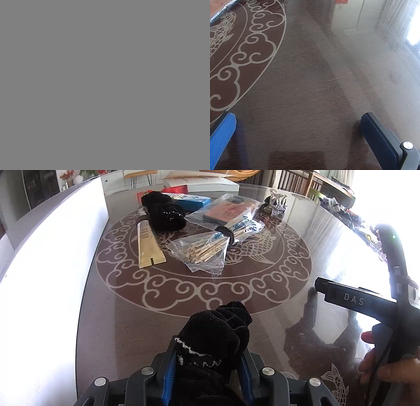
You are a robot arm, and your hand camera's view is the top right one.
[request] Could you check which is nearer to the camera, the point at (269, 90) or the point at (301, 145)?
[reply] The point at (301, 145).
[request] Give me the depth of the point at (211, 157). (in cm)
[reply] About 6.4 centimeters.
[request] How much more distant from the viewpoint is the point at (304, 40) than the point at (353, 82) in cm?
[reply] About 2.3 centimeters.
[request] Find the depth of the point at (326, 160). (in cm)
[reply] About 10.1 centimeters.
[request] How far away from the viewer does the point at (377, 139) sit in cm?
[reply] About 8.7 centimeters.
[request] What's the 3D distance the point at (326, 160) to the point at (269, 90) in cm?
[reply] About 7.7 centimeters.
